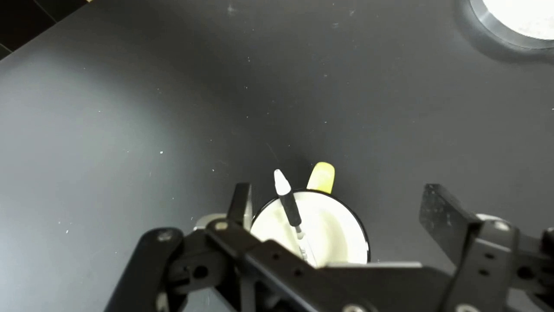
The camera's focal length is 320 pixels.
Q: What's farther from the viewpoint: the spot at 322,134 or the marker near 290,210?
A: spot at 322,134
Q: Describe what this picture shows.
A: A dark robot gripper is positioned over a mug with a yellow handle and a pen-like object in it, on a dark grey surface, with part of a round, pale object at the top right.
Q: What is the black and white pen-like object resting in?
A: A cup with a yellow handle
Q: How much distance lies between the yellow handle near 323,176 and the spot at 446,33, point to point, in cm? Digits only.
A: 26.2
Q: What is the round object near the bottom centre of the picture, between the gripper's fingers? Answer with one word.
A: Mug
